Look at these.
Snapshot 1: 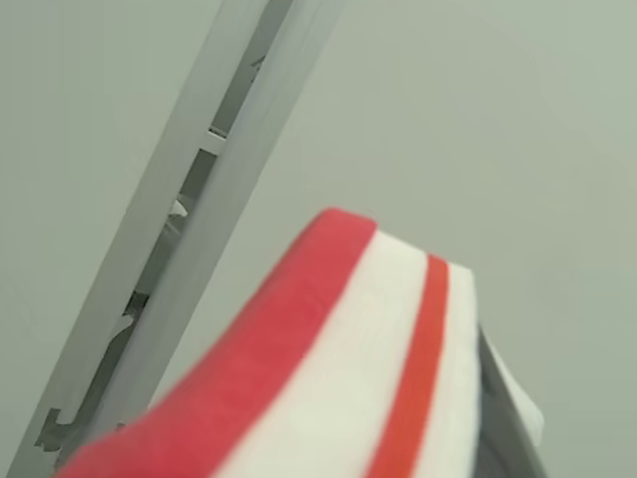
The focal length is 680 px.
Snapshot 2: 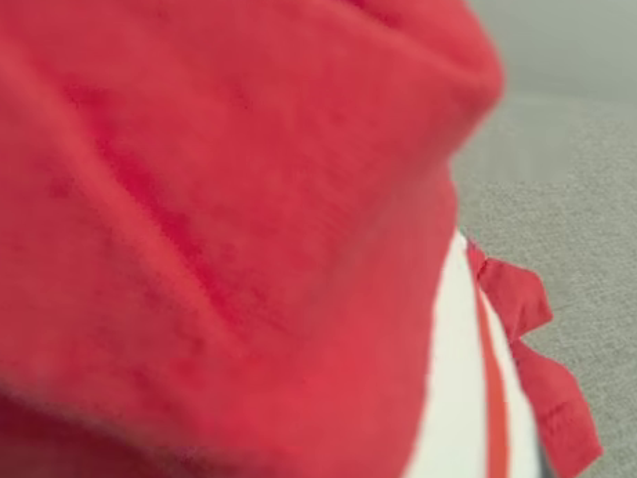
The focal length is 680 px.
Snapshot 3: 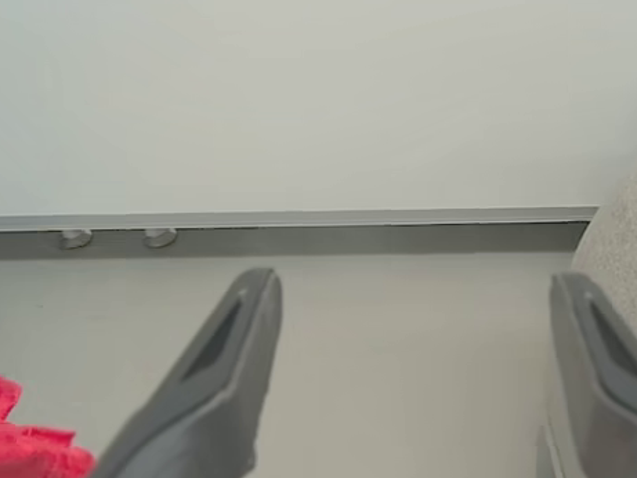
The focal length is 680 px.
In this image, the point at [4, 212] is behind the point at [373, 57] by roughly 16 cm.
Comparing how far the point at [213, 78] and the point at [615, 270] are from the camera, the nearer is the point at [615, 270].
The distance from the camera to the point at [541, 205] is 70 cm.
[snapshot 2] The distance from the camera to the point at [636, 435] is 22 cm.
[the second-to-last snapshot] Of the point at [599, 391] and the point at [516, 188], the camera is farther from the point at [516, 188].
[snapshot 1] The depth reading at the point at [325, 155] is 62 cm.
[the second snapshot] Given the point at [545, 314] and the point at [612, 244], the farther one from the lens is the point at [612, 244].
